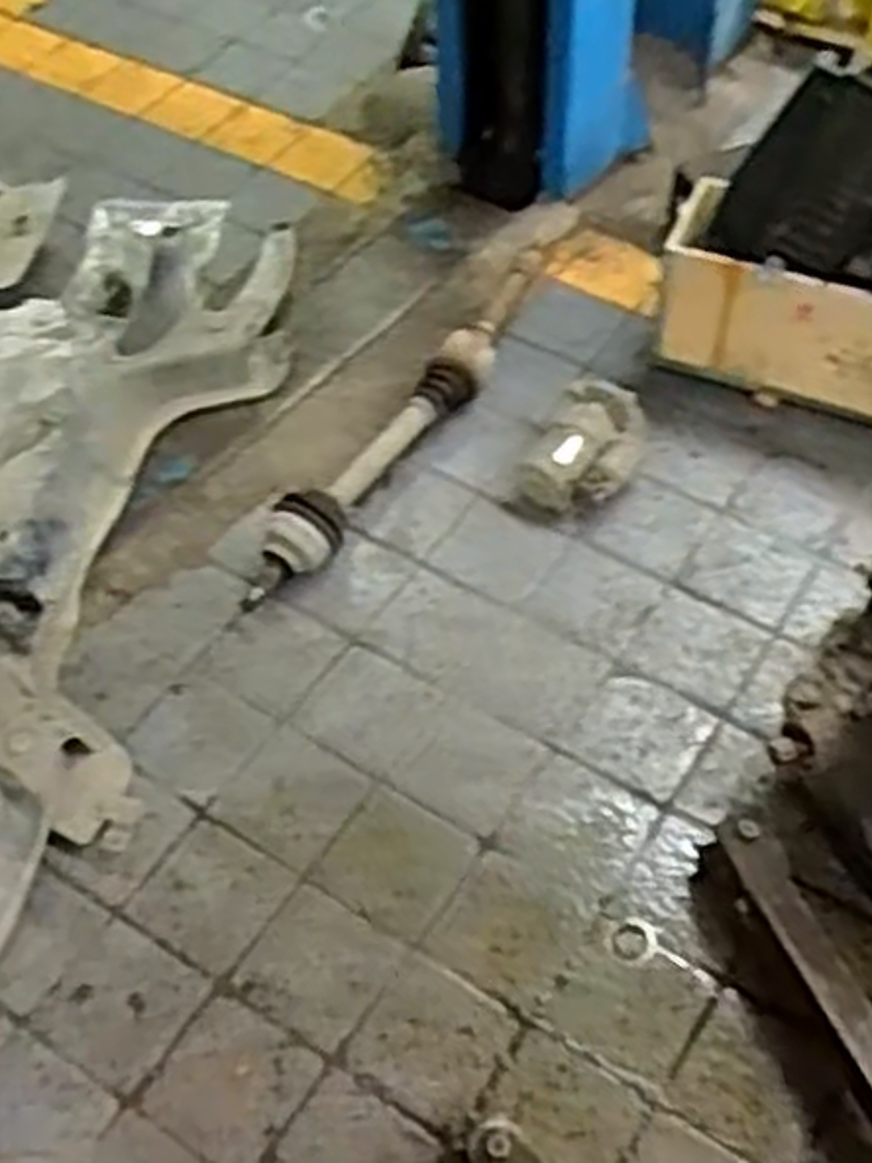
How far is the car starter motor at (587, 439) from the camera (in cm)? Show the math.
Opposite edges: (627, 388), (545, 516)
True size ≈ 21.9 cm
Size in pixels = √((627 - 545)² + (516 - 388)²) = 152 px
Focal length ≈ 1350 px
Depth = focal length · true size / size in pixels = 1350 · 21.9 / 152 = 194.5 cm
